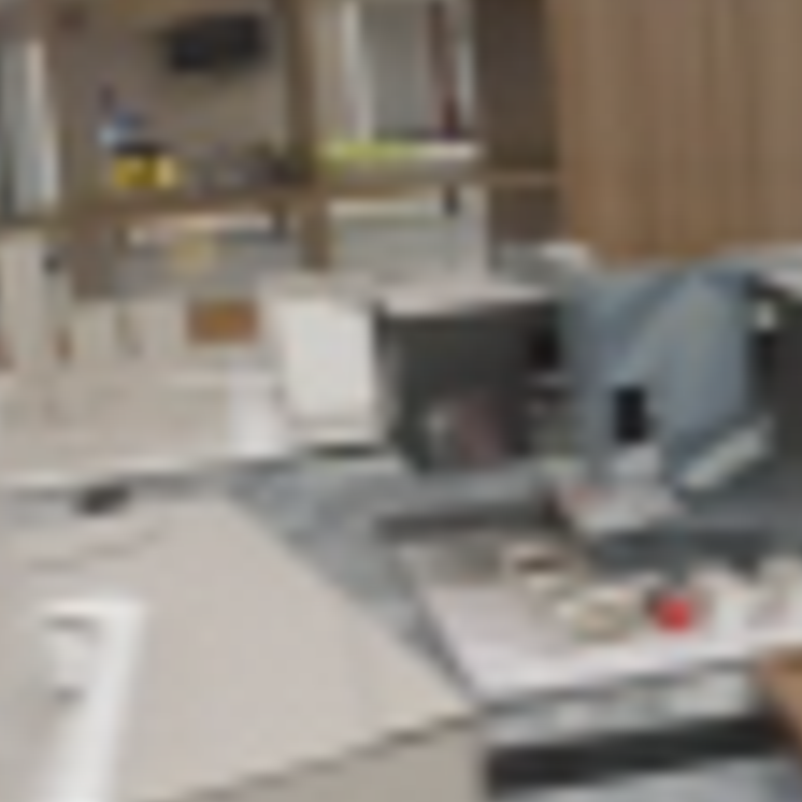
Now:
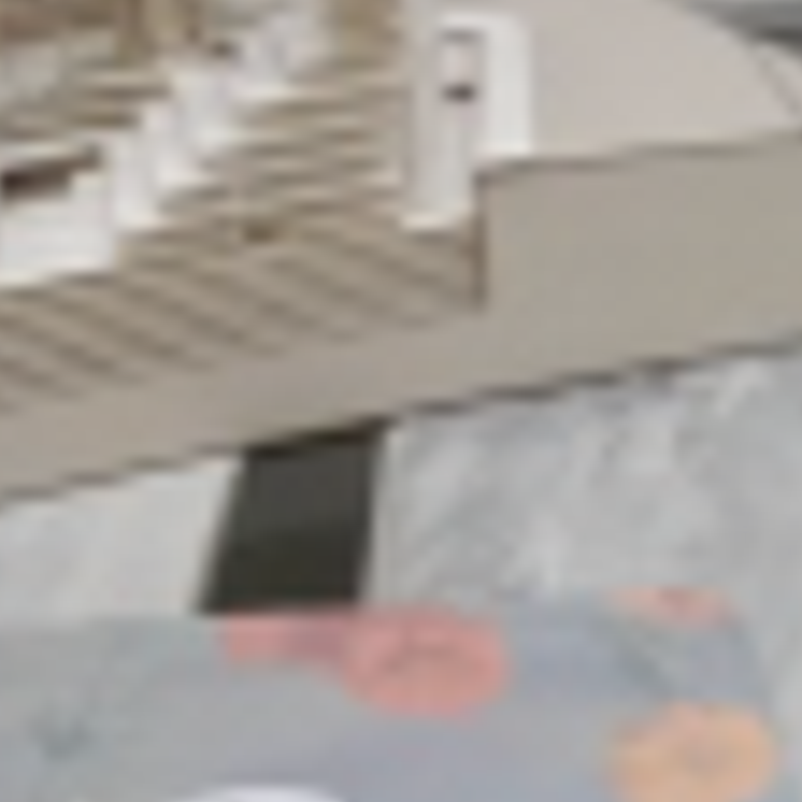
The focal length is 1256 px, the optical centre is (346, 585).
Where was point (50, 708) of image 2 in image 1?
out of view
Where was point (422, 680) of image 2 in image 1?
out of view
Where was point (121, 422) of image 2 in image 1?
out of view
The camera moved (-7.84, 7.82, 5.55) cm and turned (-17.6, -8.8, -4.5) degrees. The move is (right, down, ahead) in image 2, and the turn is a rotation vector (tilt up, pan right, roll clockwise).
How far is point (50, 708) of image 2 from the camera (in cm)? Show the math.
Match in image 1: out of view, so can't triangulate
Depth ~ 33.4 cm
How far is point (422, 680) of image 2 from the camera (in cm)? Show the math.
Match in image 1: out of view, so can't triangulate
Depth ~ 32.9 cm
